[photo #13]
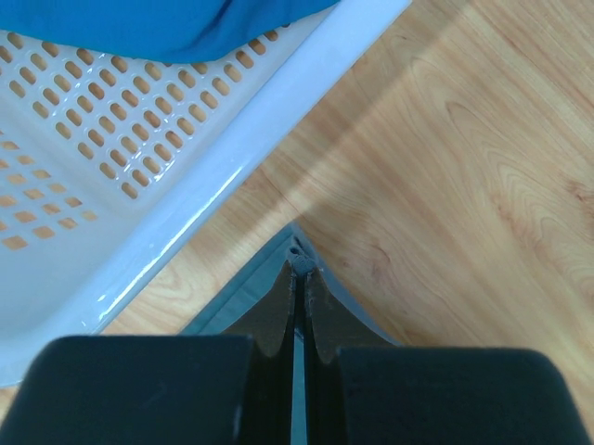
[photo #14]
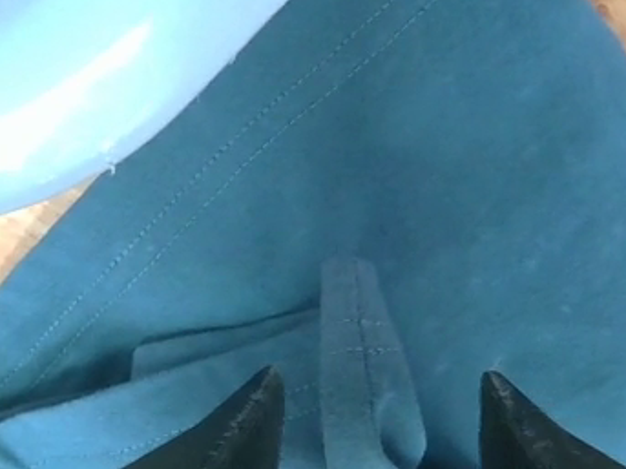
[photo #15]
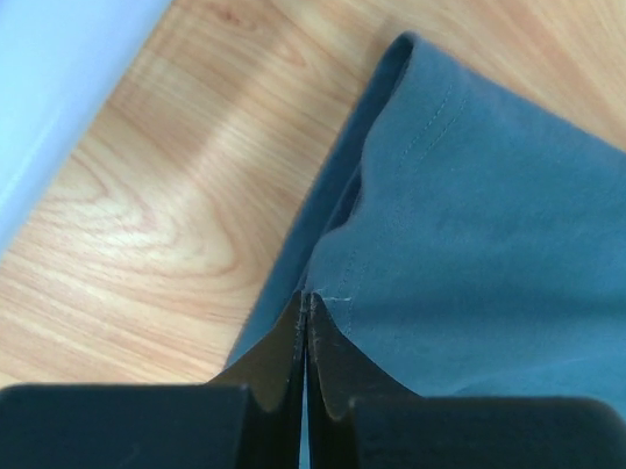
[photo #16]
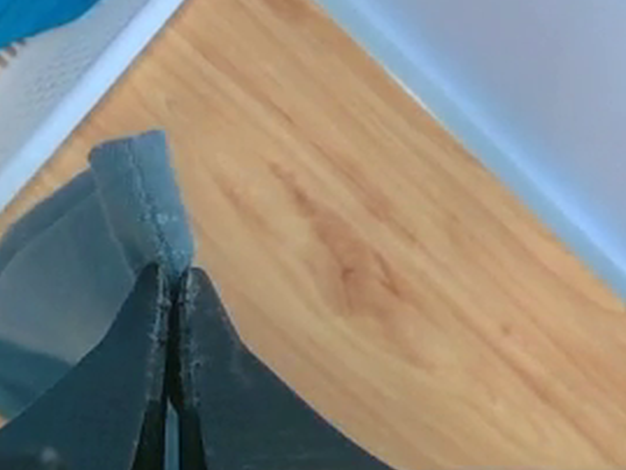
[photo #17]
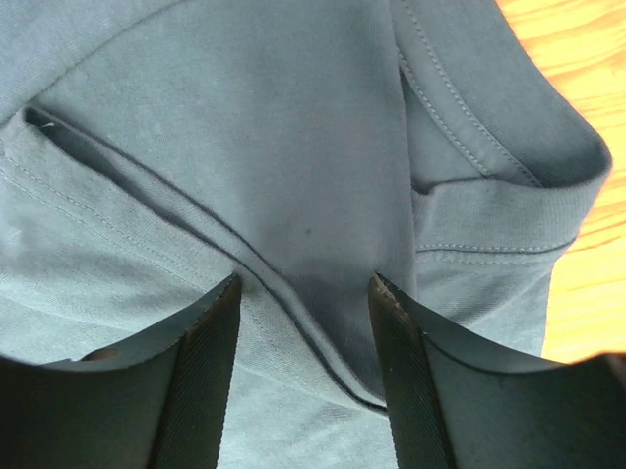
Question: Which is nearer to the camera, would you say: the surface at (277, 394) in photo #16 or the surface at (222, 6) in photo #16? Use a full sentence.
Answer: Of the surface at (222, 6) in photo #16 and the surface at (277, 394) in photo #16, the one nearer the lens is the surface at (277, 394) in photo #16.

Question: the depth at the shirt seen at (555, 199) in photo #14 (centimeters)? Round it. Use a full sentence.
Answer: The distance from the camera to the shirt seen at (555, 199) in photo #14 comes out to 18 centimeters.

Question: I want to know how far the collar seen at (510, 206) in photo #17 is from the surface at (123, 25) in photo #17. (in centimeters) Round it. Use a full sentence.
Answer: The Euclidean distance from the collar seen at (510, 206) in photo #17 to the surface at (123, 25) in photo #17 measures 13 centimeters.

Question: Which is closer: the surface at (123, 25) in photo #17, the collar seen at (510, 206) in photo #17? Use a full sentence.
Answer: Looking at the surface at (123, 25) in photo #17 and the collar seen at (510, 206) in photo #17, the camera sits closer to the surface at (123, 25) in photo #17.

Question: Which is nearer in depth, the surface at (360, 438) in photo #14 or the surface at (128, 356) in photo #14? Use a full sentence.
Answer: Of the surface at (360, 438) in photo #14 and the surface at (128, 356) in photo #14, the one in front from the camera's view is the surface at (360, 438) in photo #14.

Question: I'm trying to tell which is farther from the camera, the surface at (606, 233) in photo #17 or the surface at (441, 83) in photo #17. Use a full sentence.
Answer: Depth comparison of the surface at (606, 233) in photo #17 and the surface at (441, 83) in photo #17: the farther is the surface at (606, 233) in photo #17.

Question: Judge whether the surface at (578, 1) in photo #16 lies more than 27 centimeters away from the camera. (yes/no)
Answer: yes

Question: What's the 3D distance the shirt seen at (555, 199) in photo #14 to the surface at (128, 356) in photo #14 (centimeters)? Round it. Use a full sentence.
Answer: The shirt seen at (555, 199) in photo #14 and the surface at (128, 356) in photo #14 are 12 centimeters apart.

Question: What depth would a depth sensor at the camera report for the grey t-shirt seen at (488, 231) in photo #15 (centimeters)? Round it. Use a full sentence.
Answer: Along the camera's viewing axis, the grey t-shirt seen at (488, 231) in photo #15 is 17 centimeters out.

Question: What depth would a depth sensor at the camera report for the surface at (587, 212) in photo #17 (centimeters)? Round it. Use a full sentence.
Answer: The z-distance from the camera to the surface at (587, 212) in photo #17 is 14 centimeters.

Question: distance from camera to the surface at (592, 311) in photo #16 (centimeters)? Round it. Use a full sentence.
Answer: From where the picture was taken, the surface at (592, 311) in photo #16 is about 76 centimeters away.

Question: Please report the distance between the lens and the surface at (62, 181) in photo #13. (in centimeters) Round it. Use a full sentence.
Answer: The distance between the lens and the surface at (62, 181) in photo #13 is 19 centimeters.

